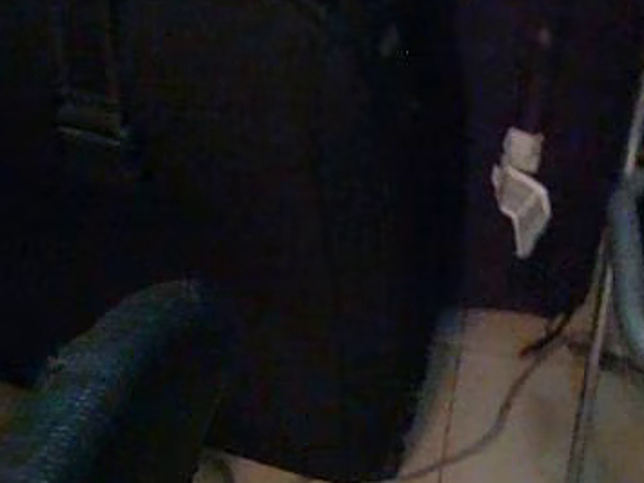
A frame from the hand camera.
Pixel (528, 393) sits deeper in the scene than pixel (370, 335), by 21.7 centimeters.
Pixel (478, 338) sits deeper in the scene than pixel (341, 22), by 44.5 centimeters.
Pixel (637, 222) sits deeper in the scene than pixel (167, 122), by 8.3 centimeters.
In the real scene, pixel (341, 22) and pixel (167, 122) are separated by 14.9 centimeters, point to point.
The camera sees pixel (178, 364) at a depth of 8.2 centimeters.
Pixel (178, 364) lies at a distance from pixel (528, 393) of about 85.3 centimeters.
